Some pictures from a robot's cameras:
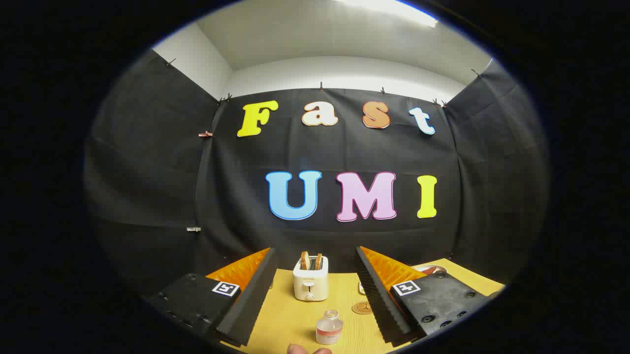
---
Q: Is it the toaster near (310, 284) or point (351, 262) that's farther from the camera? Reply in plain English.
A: Comparing how far the toaster near (310, 284) and point (351, 262) are from the camera, the farther is point (351, 262).
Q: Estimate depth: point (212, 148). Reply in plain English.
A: The camera depth at point (212, 148) is 917 millimeters.
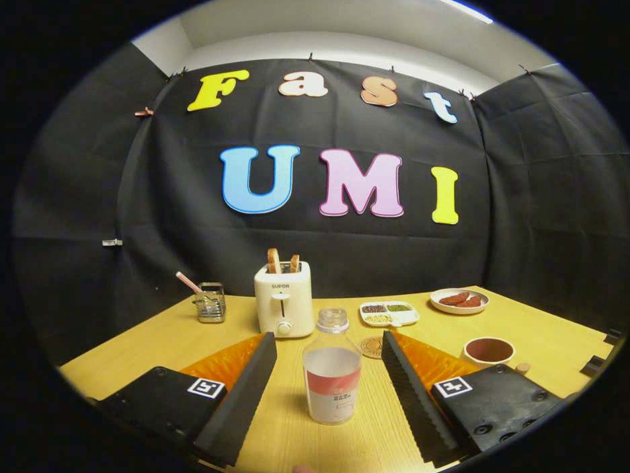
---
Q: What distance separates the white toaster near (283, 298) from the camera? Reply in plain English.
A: Looking through the camera, the white toaster near (283, 298) is about 419 millimeters away.
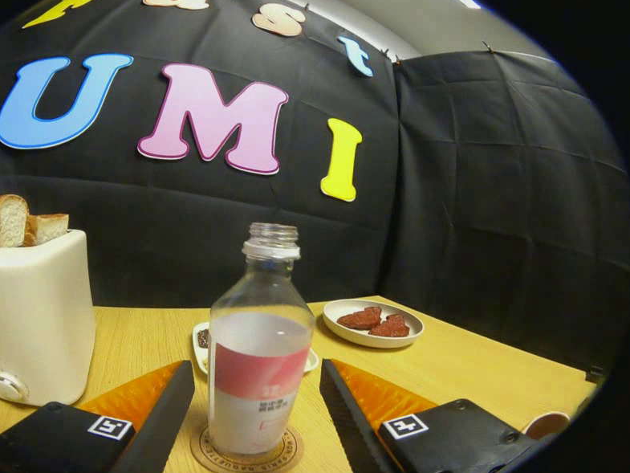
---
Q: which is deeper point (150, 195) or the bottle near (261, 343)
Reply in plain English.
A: Of point (150, 195) and the bottle near (261, 343), the camera is farther from point (150, 195).
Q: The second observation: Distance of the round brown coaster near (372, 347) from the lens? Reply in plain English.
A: From the lens, the round brown coaster near (372, 347) is about 389 millimeters away.
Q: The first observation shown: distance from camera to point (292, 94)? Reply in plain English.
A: The camera depth at point (292, 94) is 1027 millimeters.
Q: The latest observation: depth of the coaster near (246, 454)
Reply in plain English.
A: The distance between the lens and the coaster near (246, 454) is 122 millimeters.
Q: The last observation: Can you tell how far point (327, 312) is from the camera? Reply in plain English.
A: From where the picture was taken, point (327, 312) is about 487 millimeters away.
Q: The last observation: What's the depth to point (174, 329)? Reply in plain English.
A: The camera sees point (174, 329) at a depth of 328 millimeters.
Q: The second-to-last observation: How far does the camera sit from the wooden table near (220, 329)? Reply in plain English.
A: The wooden table near (220, 329) is at a depth of 467 millimeters.
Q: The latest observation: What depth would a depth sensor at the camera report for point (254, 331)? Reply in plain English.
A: The distance from the camera to point (254, 331) is 119 millimeters.
